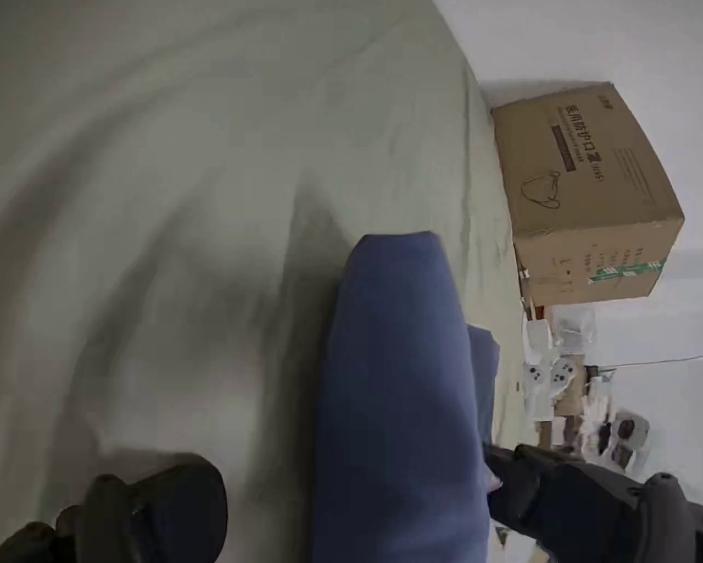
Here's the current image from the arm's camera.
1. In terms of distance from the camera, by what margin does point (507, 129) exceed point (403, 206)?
around 0.70 m
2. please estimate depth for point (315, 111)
around 0.15 m
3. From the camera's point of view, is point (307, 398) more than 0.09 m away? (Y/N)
Y
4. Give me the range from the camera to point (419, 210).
around 0.24 m
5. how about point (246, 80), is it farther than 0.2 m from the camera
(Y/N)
N
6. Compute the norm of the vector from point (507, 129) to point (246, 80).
around 1.07 m
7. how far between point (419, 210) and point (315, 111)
around 0.12 m
